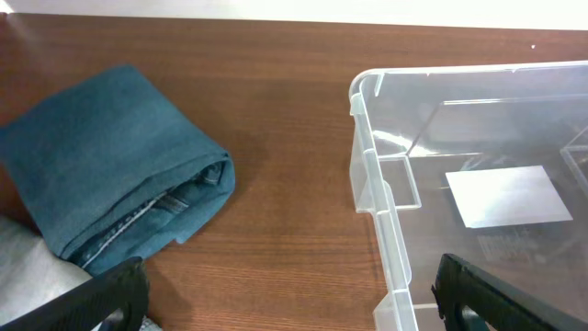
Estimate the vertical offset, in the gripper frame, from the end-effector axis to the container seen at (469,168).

For the arm to point straight at the container seen at (469,168), its up/down shift in the gripper frame is 9.4 centimetres down.

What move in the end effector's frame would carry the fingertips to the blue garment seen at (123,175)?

Go 17.4 centimetres left, 6.9 centimetres down and 19.7 centimetres forward.

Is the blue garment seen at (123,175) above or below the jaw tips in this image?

In the image, the blue garment seen at (123,175) is above the jaw tips.

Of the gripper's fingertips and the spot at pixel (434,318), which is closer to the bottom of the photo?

The spot at pixel (434,318) is nearer the bottom of the photo than the gripper's fingertips.

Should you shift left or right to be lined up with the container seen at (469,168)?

Right.

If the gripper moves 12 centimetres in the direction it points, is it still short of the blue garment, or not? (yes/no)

yes

